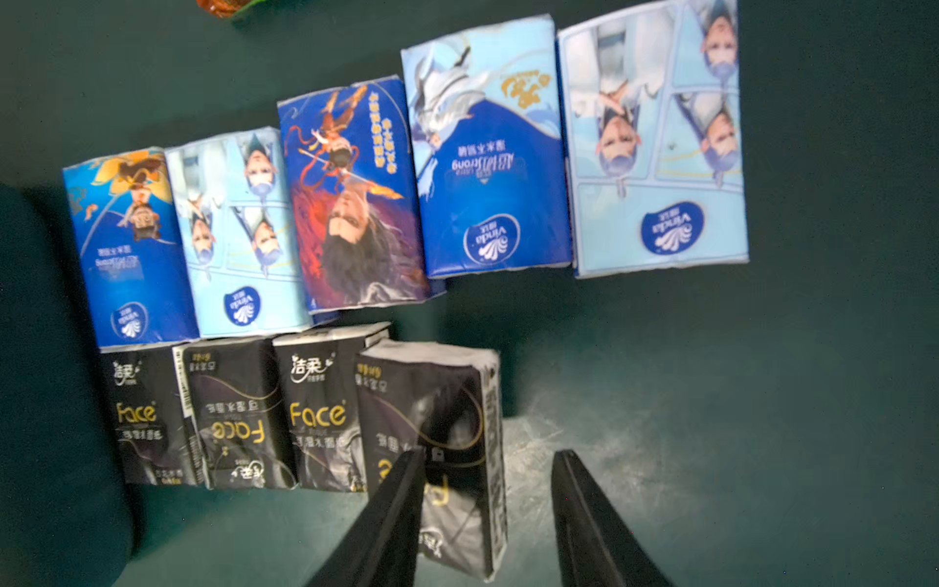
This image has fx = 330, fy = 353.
Measured against the black pack at (318,353) and the box at (480,76), the gripper tips sit closer to the black pack.
